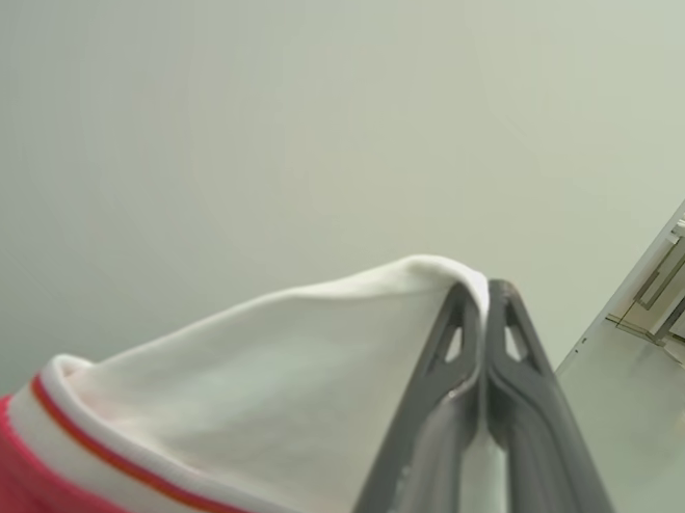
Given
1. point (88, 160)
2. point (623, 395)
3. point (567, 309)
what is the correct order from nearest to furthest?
point (88, 160) → point (567, 309) → point (623, 395)

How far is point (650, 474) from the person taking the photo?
1892 millimetres

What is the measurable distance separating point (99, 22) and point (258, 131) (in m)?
0.155

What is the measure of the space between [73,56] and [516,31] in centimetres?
43.6

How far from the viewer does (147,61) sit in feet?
1.653

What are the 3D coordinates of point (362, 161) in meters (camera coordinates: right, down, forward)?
(0.024, -0.109, 0.596)

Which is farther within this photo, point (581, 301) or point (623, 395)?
point (623, 395)

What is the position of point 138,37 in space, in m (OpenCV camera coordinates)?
(-0.173, -0.190, 0.493)

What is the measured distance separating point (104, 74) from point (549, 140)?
496 millimetres

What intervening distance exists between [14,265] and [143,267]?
111 millimetres

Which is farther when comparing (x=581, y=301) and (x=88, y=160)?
(x=581, y=301)

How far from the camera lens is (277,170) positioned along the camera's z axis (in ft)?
1.899

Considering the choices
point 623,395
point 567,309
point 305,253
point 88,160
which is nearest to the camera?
point 88,160

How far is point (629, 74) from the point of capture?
2.038ft

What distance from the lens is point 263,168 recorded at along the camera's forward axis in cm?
57.5

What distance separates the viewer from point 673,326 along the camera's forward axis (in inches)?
148.06

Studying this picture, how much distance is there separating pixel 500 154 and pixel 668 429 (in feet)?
8.269

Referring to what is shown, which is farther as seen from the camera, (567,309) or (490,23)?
(567,309)

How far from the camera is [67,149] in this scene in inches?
20.68

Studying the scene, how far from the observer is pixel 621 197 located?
28.33 inches

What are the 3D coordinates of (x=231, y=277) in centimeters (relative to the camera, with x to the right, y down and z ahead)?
(-12.3, 2.5, 62.8)

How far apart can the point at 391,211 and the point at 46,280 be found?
0.365 meters

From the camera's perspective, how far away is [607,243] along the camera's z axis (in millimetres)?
759
